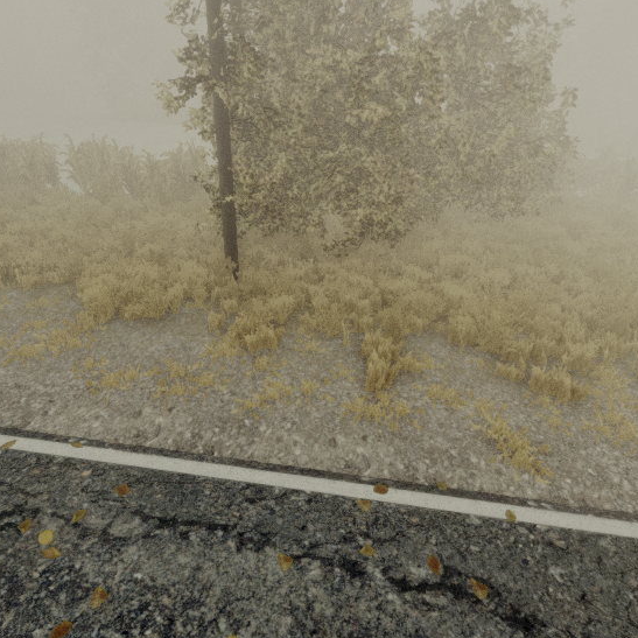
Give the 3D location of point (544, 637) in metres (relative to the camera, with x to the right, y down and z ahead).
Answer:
(1.66, 2.36, 2.93)

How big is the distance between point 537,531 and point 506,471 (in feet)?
2.40

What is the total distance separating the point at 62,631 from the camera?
2731 millimetres

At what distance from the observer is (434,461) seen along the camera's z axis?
4391mm

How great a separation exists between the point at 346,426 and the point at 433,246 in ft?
19.6

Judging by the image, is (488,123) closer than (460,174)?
No

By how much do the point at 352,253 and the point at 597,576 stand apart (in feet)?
23.5

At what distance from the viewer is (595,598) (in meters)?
3.18

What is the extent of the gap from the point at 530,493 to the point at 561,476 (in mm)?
527

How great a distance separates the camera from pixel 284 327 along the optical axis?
596 centimetres

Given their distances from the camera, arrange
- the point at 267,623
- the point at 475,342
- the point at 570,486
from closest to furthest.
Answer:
the point at 267,623 → the point at 570,486 → the point at 475,342

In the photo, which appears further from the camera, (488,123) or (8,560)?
(488,123)

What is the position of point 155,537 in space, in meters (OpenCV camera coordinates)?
(-1.46, 1.93, 3.35)

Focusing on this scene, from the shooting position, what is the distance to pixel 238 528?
11.4ft

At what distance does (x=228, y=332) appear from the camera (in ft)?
19.6

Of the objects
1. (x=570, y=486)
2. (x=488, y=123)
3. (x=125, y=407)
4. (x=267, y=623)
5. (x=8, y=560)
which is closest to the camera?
(x=267, y=623)

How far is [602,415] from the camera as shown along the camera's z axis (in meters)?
5.06

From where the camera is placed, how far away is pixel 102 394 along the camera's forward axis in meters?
5.01

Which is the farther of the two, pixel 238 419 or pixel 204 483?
pixel 238 419

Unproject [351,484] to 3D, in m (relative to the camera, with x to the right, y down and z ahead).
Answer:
(0.33, 1.70, 3.94)

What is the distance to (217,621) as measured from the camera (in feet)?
9.40

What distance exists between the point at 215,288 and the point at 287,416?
349 cm
